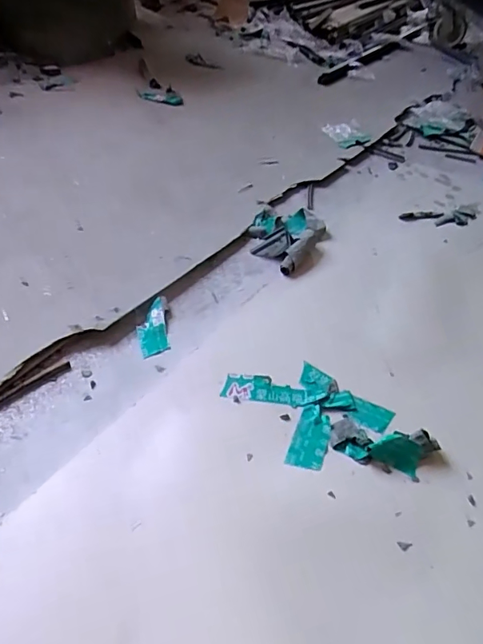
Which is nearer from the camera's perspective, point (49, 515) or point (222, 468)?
point (49, 515)

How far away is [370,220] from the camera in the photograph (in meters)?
1.025

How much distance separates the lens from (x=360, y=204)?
3.537ft

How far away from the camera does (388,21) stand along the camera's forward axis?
2378mm

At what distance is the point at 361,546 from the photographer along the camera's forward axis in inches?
19.77

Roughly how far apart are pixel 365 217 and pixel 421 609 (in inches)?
29.77

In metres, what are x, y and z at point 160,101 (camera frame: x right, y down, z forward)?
(-0.228, -0.620, 1.386)

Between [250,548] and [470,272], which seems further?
[470,272]

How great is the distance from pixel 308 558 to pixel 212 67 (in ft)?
5.412

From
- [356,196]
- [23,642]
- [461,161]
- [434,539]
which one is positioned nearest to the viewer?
[23,642]

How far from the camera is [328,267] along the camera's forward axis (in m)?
0.865

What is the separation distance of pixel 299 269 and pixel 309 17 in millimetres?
1771

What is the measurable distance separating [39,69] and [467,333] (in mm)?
1455

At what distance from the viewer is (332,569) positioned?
1.579 feet

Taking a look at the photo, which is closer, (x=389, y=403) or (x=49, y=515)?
(x=49, y=515)

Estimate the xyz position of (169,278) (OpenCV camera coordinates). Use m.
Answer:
(-0.114, -0.069, 0.783)

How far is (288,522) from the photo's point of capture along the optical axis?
1.678 ft

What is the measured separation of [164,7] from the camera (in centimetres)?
217.3

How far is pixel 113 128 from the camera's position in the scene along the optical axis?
115.6 cm

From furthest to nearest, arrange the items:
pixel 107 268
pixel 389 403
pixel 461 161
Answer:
pixel 461 161 → pixel 107 268 → pixel 389 403

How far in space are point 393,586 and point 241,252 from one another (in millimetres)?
574

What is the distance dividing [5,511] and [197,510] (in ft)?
0.627

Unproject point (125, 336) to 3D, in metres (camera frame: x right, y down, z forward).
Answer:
(-0.163, 0.021, 0.694)
